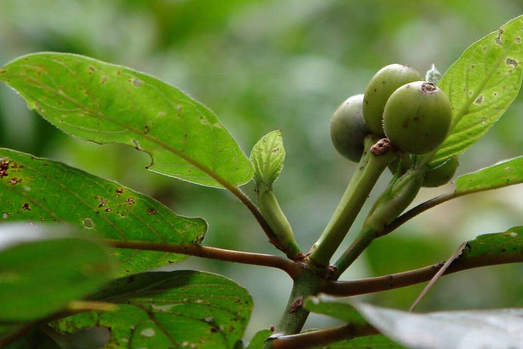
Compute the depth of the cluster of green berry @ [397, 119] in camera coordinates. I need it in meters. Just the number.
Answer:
0.183
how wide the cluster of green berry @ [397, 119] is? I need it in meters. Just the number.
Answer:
0.017
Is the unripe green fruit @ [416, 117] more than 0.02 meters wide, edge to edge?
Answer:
No
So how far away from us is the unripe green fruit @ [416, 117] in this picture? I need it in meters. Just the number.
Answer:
0.182
